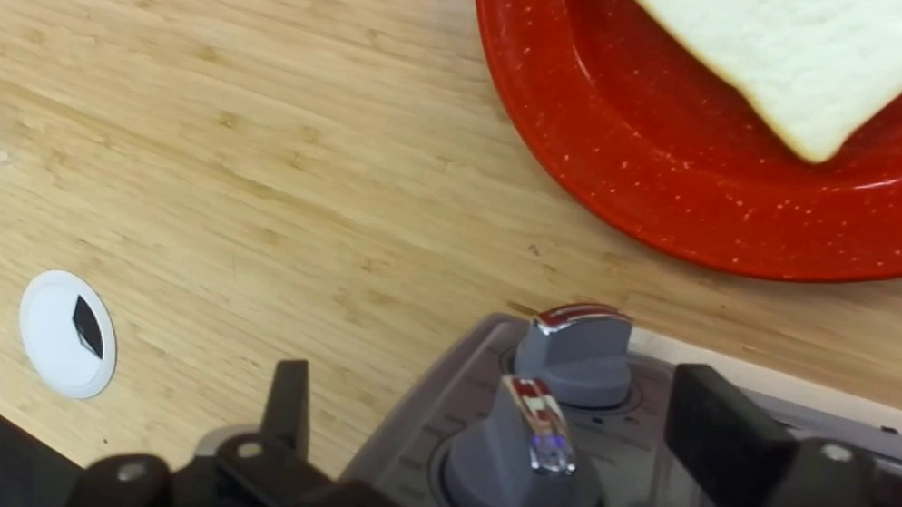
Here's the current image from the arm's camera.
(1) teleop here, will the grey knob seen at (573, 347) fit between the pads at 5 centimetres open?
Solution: yes
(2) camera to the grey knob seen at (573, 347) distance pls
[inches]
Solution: 7.7 inches
